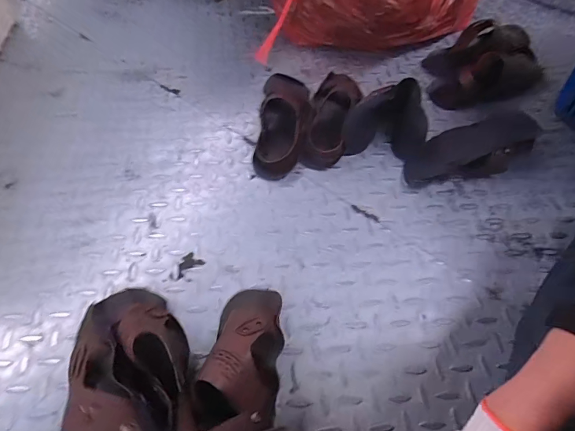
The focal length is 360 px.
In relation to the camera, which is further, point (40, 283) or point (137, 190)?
point (137, 190)

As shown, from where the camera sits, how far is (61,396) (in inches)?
17.59

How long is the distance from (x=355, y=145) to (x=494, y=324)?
1.233ft

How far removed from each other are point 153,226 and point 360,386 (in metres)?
0.390

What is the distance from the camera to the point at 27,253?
556mm

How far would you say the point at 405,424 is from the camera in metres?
0.442

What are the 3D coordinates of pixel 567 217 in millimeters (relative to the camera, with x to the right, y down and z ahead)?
(481, 3, 627)

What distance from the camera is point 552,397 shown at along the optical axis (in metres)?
0.285

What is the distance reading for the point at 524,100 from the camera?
2.602 feet

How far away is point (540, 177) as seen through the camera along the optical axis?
68.3 centimetres

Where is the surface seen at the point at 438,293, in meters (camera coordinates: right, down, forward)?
(0.221, 0.115, 0.535)

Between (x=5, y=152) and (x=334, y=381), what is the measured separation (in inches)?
27.21

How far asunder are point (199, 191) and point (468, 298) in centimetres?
45.9

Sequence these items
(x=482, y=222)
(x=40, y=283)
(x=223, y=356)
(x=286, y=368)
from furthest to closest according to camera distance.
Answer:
(x=482, y=222) > (x=40, y=283) > (x=286, y=368) > (x=223, y=356)

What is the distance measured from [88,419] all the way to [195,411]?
0.102m

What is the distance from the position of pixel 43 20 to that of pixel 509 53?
1.130 meters

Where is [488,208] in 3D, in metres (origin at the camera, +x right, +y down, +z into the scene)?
(0.348, -0.012, 0.630)

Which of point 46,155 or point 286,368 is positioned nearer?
point 286,368

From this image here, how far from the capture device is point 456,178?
2.168ft

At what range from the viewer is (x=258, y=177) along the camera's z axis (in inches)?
25.63

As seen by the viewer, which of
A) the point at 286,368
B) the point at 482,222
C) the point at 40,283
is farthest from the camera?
the point at 482,222

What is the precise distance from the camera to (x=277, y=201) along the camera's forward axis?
62.6 cm

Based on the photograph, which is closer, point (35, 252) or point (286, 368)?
point (286, 368)
